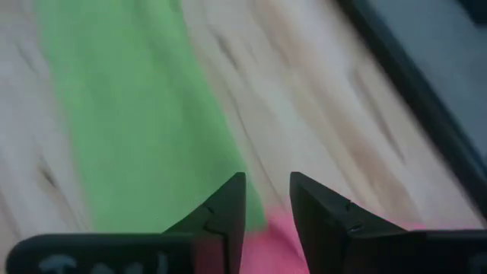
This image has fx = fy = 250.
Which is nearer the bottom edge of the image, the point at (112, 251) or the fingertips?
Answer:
The point at (112, 251)
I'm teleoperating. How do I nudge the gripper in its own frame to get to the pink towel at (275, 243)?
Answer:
Right by 10 millimeters, down by 70 millimeters and forward by 35 millimeters
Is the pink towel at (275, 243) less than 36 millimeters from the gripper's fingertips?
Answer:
No
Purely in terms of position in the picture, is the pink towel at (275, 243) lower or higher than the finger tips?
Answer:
Lower
